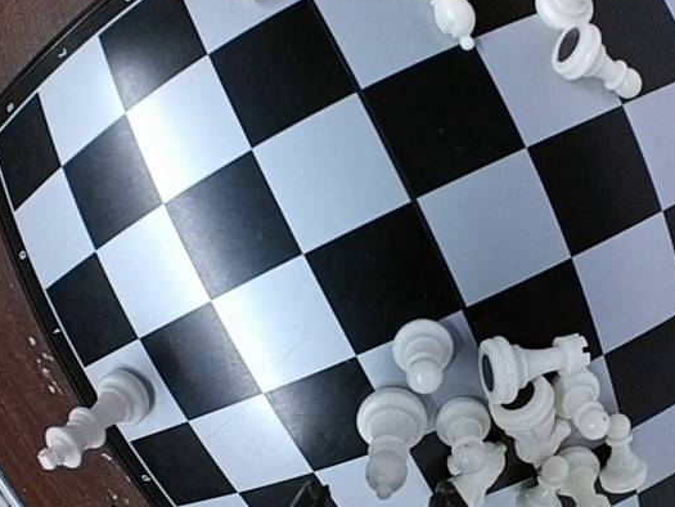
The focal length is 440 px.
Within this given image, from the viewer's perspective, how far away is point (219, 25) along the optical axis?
0.110 meters

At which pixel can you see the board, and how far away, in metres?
[275, 180], 0.114 metres

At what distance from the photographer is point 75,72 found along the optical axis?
0.120 m

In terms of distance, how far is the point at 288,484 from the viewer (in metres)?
0.131

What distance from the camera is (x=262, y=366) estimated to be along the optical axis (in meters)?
0.124

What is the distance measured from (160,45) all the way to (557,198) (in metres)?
0.121

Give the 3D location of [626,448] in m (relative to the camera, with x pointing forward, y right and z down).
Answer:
(0.103, 0.087, 0.059)

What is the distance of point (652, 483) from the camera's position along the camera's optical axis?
0.110 meters

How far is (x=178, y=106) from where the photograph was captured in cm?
11.6

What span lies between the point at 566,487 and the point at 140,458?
0.482ft

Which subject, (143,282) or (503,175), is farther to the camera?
(143,282)

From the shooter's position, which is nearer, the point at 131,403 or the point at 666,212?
the point at 666,212

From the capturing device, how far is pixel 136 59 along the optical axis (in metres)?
0.116

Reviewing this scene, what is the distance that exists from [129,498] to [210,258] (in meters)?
0.138

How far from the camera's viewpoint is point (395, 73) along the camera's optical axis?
0.343ft

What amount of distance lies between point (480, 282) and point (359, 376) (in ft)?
0.139

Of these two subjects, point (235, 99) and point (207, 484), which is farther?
point (207, 484)

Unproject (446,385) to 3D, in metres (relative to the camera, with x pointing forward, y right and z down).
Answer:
(0.116, 0.030, 0.037)
